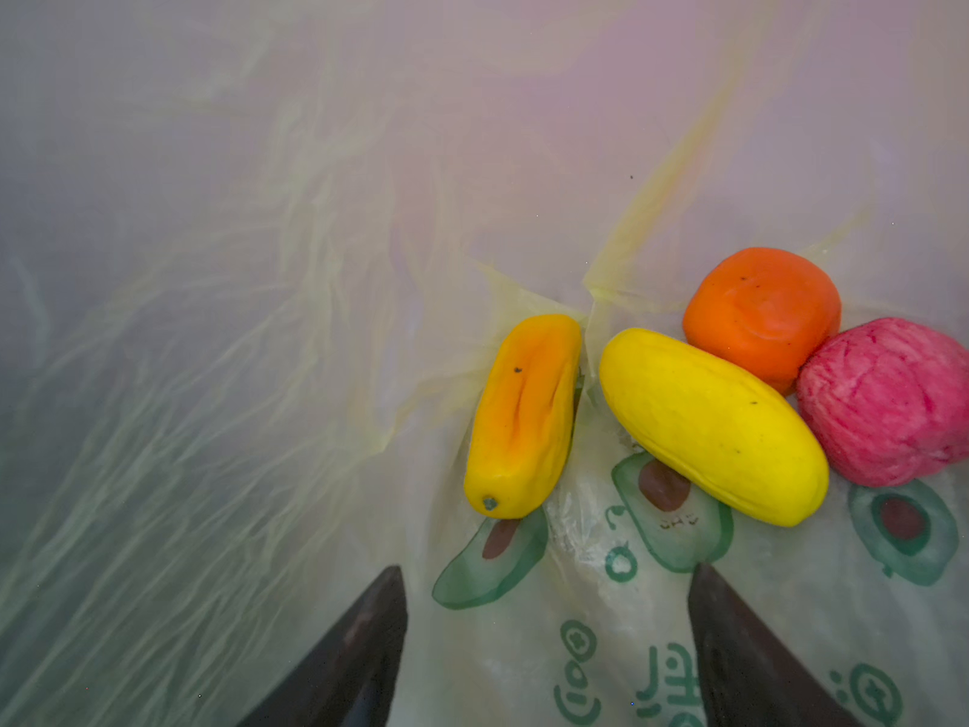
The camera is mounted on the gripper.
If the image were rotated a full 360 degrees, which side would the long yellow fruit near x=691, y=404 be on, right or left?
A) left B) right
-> B)
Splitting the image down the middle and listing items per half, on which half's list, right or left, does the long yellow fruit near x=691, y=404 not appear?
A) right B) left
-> B)
